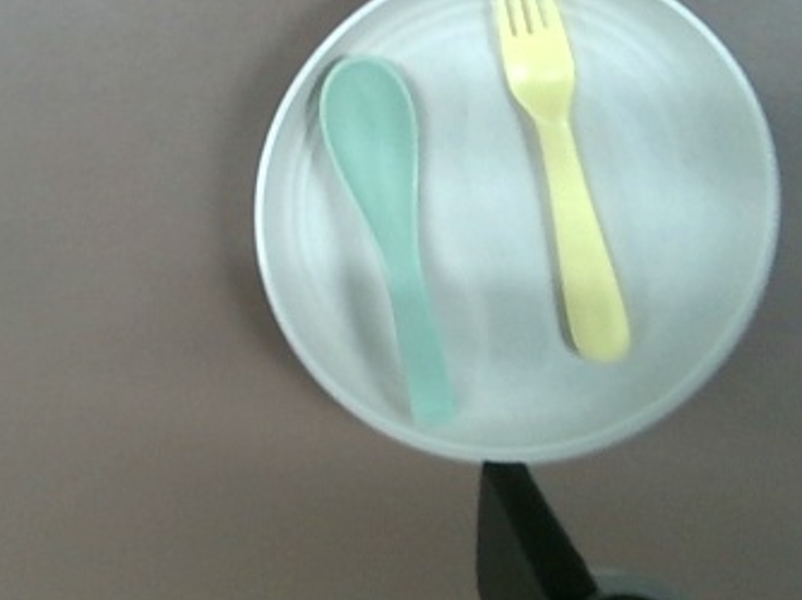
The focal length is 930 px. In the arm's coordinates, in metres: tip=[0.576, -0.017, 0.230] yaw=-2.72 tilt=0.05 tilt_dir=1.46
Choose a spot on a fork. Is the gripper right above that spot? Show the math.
Fork: at (531, 32)
Where the gripper would land: (252, 244)
Error right in the image ≈ 0.112 m
Error up in the image ≈ 0.084 m
Image right, in the arm's axes = (cos(yaw), sin(yaw)) = (cos(-2.72), sin(-2.72)) = (-0.912, -0.409)
Image up, in the arm's axes = (-sin(yaw), cos(yaw)) = (0.409, -0.912)
Move = error right × image right + error up × image up = 0.112 × (-0.912, -0.409) + 0.084 × (0.409, -0.912) = (-0.068, -0.122) m
Goal = tip + move = (0.576, -0.017) + (-0.068, -0.122) = (0.508, -0.139) m
Length of the move = √((-0.068)² + (-0.122)²) = 0.140 m
Lined up (within 0.02 m)? 0.140 ≥ 0.02, so no
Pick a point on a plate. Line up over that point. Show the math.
Plate: at (671, 128)
Where the gripper would land: (252, 244)
Error right in the image ≈ 0.169 m
Error up in the image ≈ 0.045 m
Image right, in the arm's axes = (cos(yaw), sin(yaw)) = (cos(-2.72), sin(-2.72)) = (-0.912, -0.409)
Image up, in the arm's axes = (-sin(yaw), cos(yaw)) = (0.409, -0.912)
Move = error right × image right + error up × image up = 0.169 × (-0.912, -0.409) + 0.045 × (0.409, -0.912) = (-0.136, -0.110) m
Goal = tip + move = (0.576, -0.017) + (-0.136, -0.110) = (0.440, -0.127) m
Length of the move = √((-0.136)² + (-0.110)²) = 0.175 m
Lined up before the move (within 0.02 m)? 0.175 ≥ 0.02, so no
